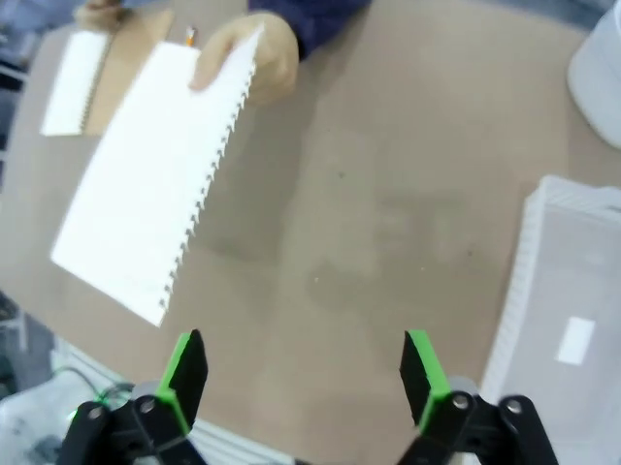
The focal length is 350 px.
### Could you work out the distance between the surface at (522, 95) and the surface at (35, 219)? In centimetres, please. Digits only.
78.7

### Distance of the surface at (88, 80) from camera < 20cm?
nope

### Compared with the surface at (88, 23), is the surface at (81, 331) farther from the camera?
yep

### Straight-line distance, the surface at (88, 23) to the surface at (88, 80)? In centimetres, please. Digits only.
10.4

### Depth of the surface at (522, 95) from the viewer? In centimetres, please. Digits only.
30.9

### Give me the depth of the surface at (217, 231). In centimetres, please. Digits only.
40.7

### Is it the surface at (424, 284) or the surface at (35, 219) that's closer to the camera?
surface at (424, 284)

